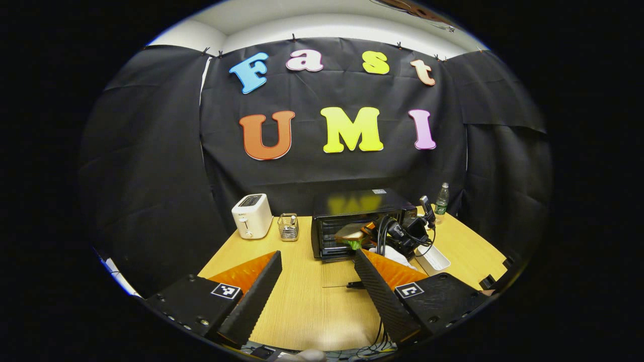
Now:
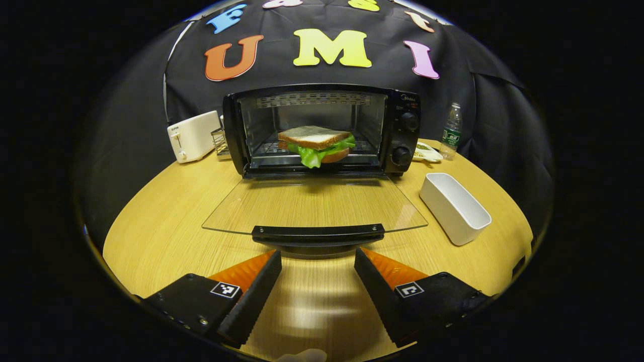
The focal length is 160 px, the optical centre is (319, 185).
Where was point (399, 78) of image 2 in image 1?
[404, 156]
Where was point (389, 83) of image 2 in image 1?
[397, 164]
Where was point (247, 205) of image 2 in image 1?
[328, 275]
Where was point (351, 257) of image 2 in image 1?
hidden
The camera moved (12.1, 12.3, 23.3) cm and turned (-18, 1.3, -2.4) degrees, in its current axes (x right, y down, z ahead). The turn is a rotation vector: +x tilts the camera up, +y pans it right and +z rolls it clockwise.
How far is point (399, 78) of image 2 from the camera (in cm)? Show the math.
Match in image 1: (404, 156)
Lens distortion: too large to triangulate
Estimated depth ≈ 47.4 cm
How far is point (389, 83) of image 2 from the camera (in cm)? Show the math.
Match in image 1: (397, 164)
Lens distortion: too large to triangulate
Estimated depth ≈ 49.4 cm
